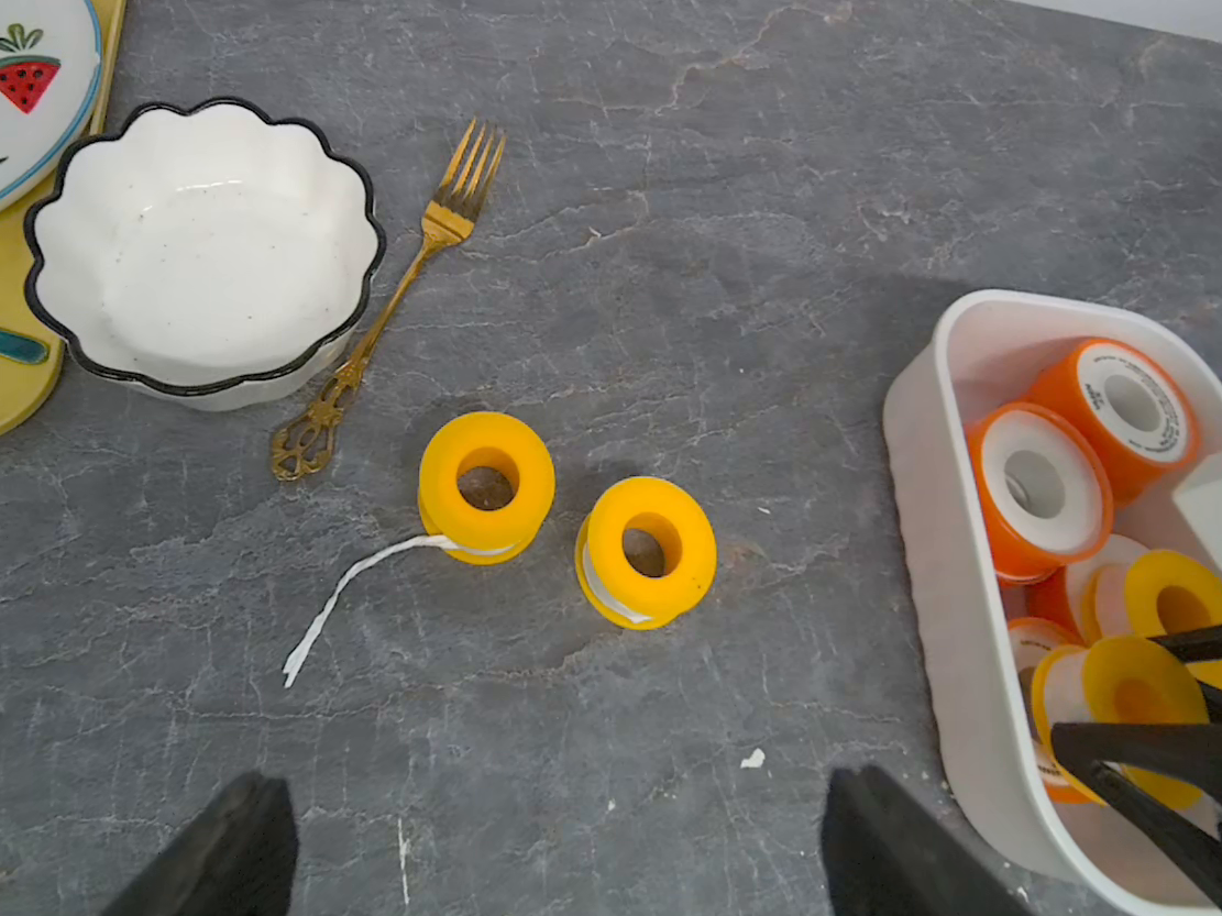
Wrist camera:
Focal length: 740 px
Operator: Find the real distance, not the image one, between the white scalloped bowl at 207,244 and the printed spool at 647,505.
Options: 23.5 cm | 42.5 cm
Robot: 23.5 cm
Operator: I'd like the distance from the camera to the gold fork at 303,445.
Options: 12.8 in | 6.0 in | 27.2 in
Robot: 12.8 in
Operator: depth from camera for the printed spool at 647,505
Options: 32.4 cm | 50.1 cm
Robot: 32.4 cm
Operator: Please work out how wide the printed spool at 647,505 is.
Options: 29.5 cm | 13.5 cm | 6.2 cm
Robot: 6.2 cm
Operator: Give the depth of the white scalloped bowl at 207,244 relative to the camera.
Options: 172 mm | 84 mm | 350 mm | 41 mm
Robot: 350 mm
